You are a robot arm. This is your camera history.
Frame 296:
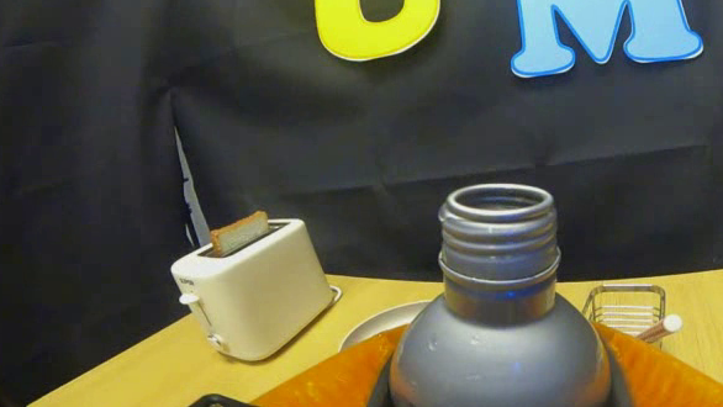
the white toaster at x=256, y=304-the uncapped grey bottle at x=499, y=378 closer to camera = uncapped grey bottle
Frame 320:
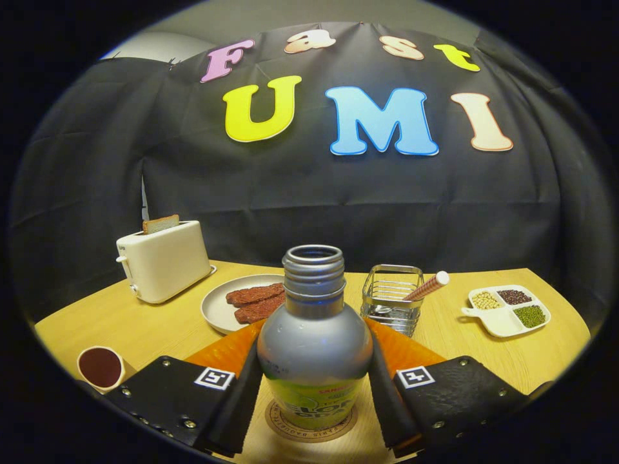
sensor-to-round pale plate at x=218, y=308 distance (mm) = 328
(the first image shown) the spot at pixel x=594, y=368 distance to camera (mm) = 87
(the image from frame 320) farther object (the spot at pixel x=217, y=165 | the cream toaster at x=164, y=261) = spot at pixel x=217, y=165
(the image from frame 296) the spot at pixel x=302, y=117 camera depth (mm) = 817
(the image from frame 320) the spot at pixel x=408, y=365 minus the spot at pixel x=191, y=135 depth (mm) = -611
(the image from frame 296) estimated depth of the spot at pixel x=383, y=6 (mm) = 670
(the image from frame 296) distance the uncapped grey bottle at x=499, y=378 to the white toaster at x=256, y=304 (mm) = 479
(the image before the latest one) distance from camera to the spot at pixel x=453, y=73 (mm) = 629
